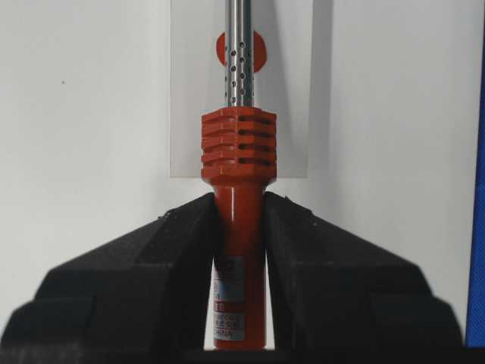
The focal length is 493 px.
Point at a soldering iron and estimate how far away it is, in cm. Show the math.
Location: (239, 163)
Opposite edges: (201, 175), (277, 175)
Apparent size = 277 − 201 = 76 px
True size ≈ 2.4 cm
Distance = focal length × true size ÷ apparent size = 493 × 2.4 ÷ 76 = 15.6 cm
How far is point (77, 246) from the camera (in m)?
0.205
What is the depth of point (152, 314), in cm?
7.2
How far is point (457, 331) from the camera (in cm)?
7.1
